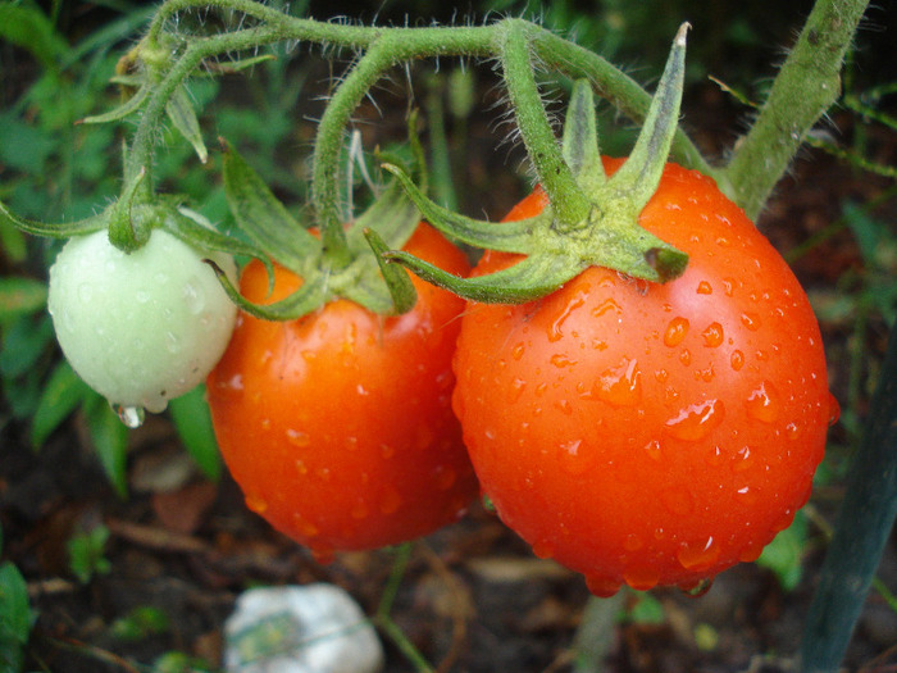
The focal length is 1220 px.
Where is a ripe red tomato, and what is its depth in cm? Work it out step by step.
Location: (650, 403)
Opposite edges: (534, 549), (773, 249)
Size in the image = sqrt((773 - 534)**2 + (549 - 249)**2) = 384 px
Actual size ~ 4.7 cm
Depth = focal length * actual size / size in the image = 1220 * 4.7 / 384 = 14.9 cm
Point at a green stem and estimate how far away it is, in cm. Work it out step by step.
Location: (540, 127)
Opposite edges: (506, 22), (573, 222)
Size in the image = sqrt((573 - 506)**2 + (222 - 22)**2) = 211 px
Actual size ~ 2.7 cm
Depth = focal length * actual size / size in the image = 1220 * 2.7 / 211 = 15.6 cm
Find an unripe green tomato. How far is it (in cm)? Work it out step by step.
Location: (140, 317)
Opposite edges: (50, 278), (223, 351)
Size in the image = sqrt((223 - 50)**2 + (351 - 278)**2) = 188 px
Actual size ~ 2.5 cm
Depth = focal length * actual size / size in the image = 1220 * 2.5 / 188 = 16.2 cm
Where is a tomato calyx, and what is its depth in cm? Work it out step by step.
Location: (582, 233)
Opposite edges: (451, 290), (674, 131)
Size in the image = sqrt((674 - 451)**2 + (290 - 131)**2) = 274 px
Actual size ~ 3.5 cm
Depth = focal length * actual size / size in the image = 1220 * 3.5 / 274 = 15.6 cm
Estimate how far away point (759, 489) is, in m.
0.149
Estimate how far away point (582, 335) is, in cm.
14.9
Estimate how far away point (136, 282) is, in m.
0.160
